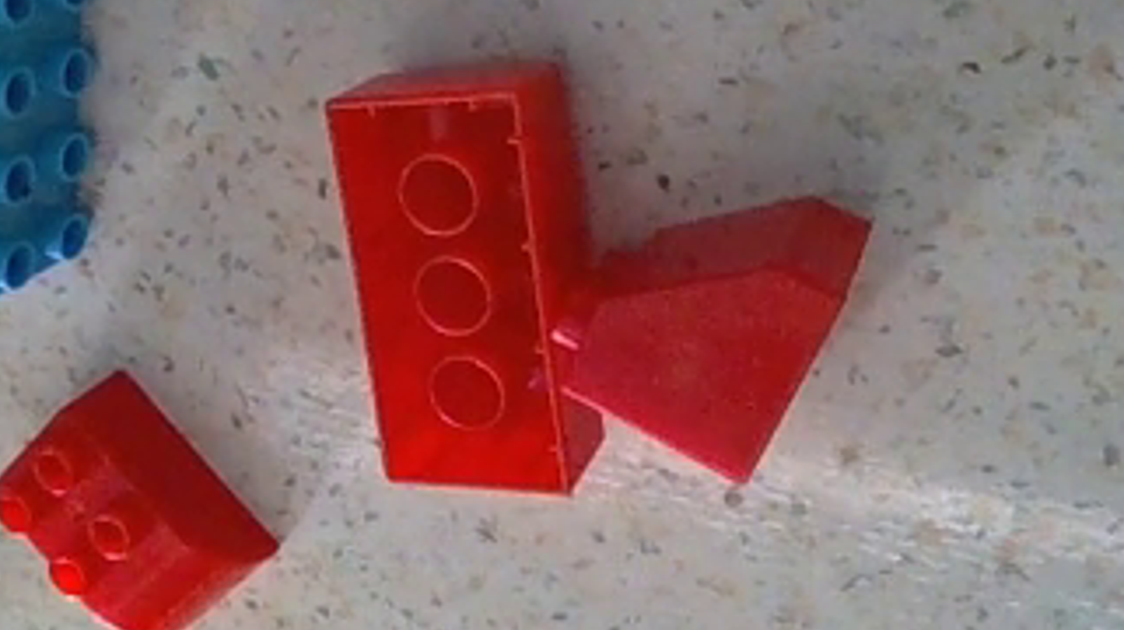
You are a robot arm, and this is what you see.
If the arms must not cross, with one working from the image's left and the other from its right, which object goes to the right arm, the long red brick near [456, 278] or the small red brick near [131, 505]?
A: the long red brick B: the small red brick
A: the long red brick
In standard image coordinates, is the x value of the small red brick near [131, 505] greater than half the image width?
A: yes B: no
B: no
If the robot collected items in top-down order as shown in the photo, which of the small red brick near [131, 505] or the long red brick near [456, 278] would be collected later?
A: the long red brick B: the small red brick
B: the small red brick
